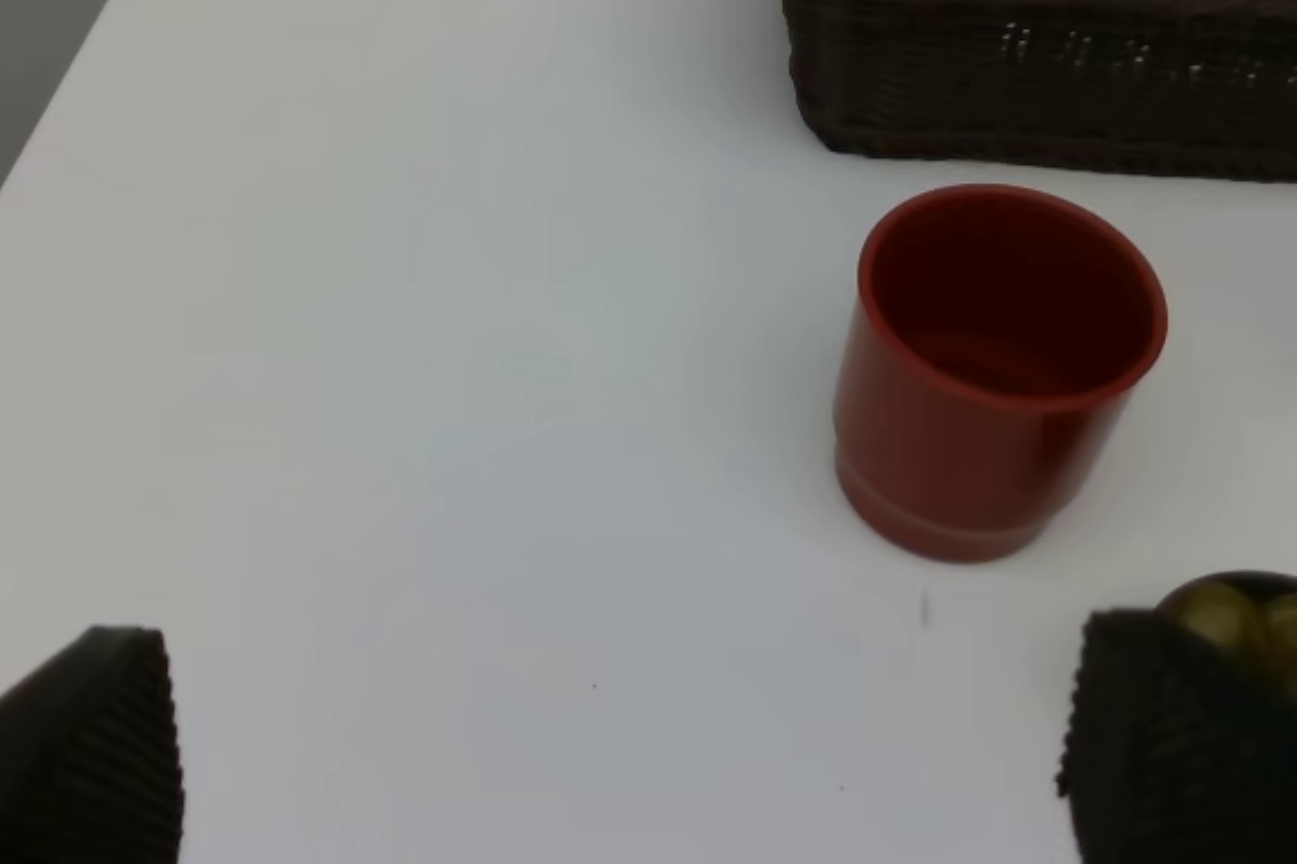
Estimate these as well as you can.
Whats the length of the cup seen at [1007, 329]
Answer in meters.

0.109 m

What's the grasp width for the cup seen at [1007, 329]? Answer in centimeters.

7.4 cm

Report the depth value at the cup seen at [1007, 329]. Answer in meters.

0.427 m

